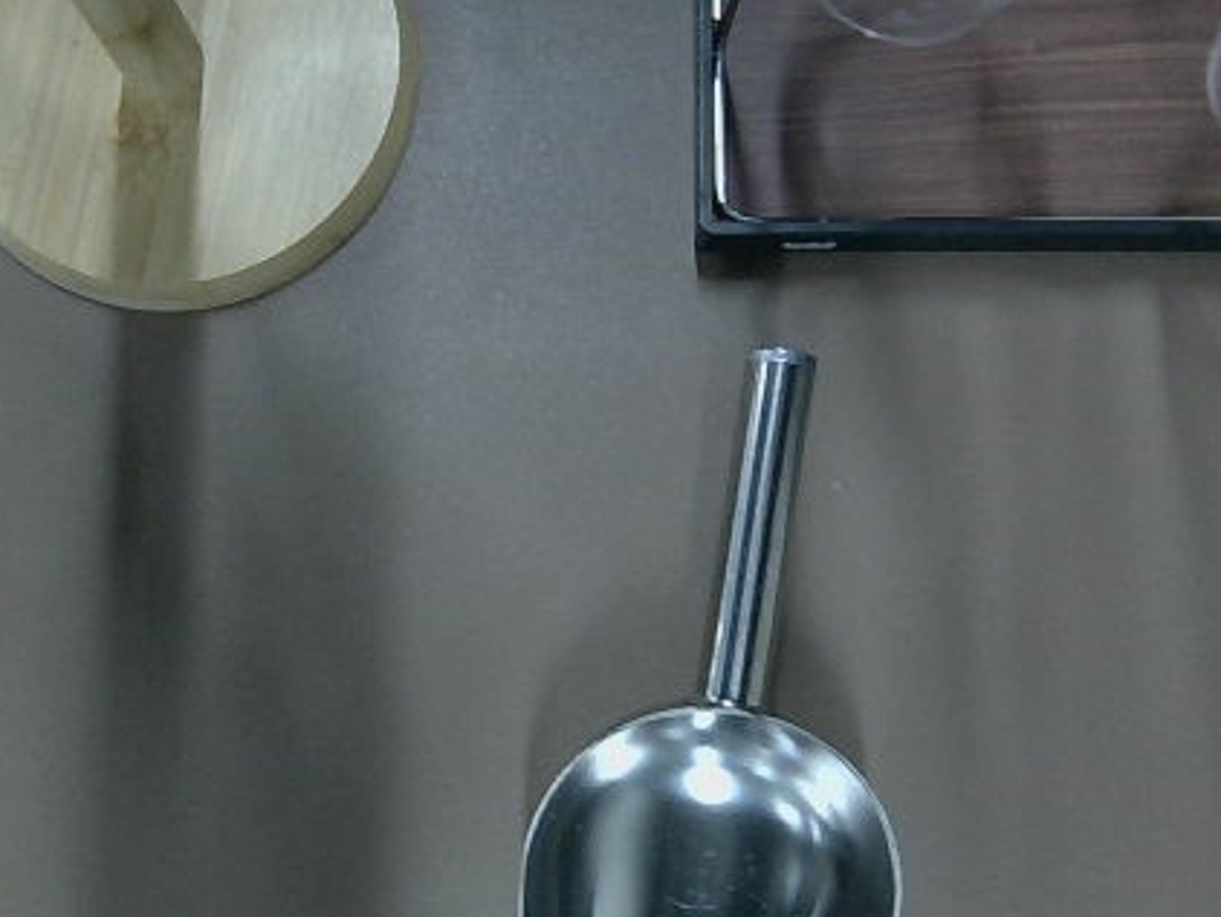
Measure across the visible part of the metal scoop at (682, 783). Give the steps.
Physical size ≈ 8.0 cm
Edges: (554, 783), (866, 783)
Size in the image = 866 - 554 = 312 px
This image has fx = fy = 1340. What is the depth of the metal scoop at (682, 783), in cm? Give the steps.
Distance = focal length × physical size / size in the image = 1340 × 8.0 / 312 = 34.4 cm
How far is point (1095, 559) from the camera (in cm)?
39.2
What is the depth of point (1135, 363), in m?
0.400
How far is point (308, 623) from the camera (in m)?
0.395
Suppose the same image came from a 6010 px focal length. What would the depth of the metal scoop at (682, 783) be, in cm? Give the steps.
Distance = focal length × physical size / size in the image = 6010 × 8.0 / 312 = 154.1 cm
